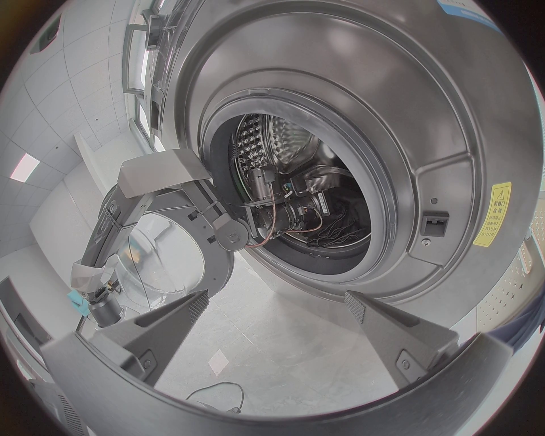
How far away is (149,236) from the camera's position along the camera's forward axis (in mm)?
324

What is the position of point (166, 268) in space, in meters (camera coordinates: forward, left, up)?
(0.374, 0.326, -0.156)

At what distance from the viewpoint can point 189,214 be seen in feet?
1.06

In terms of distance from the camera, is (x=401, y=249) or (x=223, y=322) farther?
(x=223, y=322)

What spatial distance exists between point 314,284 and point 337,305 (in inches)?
2.78

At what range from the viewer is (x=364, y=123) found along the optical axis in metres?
0.08

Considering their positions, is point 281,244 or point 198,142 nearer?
point 198,142

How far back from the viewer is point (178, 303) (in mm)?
68

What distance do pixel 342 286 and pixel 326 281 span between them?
31 mm

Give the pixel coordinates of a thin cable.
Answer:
(221, 383)

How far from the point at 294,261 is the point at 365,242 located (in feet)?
0.52

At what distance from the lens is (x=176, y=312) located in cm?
6.0

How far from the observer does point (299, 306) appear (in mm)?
526

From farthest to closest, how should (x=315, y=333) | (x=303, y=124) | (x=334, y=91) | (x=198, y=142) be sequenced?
(x=315, y=333), (x=198, y=142), (x=303, y=124), (x=334, y=91)

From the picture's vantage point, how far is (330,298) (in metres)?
0.28

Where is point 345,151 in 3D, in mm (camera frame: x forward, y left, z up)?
(94, -52, 48)

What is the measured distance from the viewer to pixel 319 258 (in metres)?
0.30
